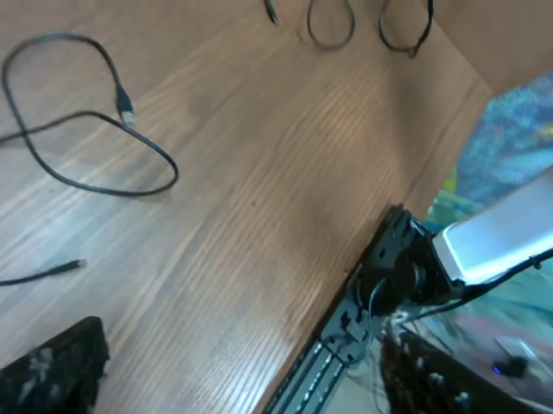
How far does the camera sit from the metal rail at x=341, y=334?
~0.483 meters

how about point x=449, y=197, is it farther than 0.5 meters from the camera
Answer yes or no.
yes

Any idea how far point x=300, y=185 is from the metal rail at x=341, y=334?
~0.205 meters

How much distance separates the camera from point x=288, y=255?
~0.502 meters

